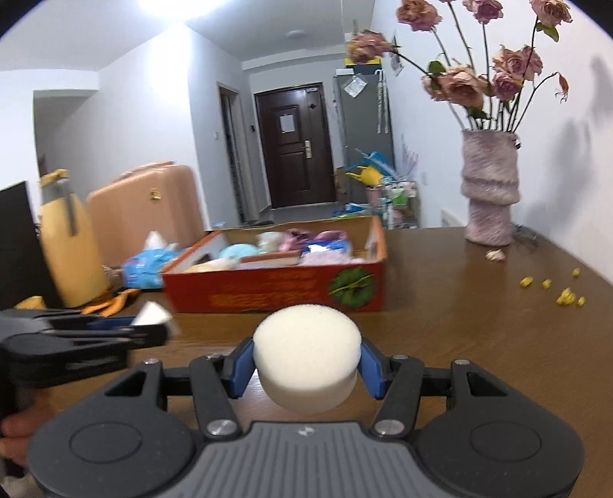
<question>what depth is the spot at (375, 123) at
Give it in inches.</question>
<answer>104 inches from the camera.</answer>
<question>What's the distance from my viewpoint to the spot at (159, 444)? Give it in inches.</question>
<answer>I'd say 2 inches.</answer>
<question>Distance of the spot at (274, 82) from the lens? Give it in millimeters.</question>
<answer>Estimated at 3980 millimeters.</answer>
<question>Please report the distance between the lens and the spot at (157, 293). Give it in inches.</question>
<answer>Close to 20 inches.</answer>
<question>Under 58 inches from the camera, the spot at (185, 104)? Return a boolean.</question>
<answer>False</answer>
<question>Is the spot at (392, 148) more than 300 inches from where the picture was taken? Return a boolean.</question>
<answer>False</answer>
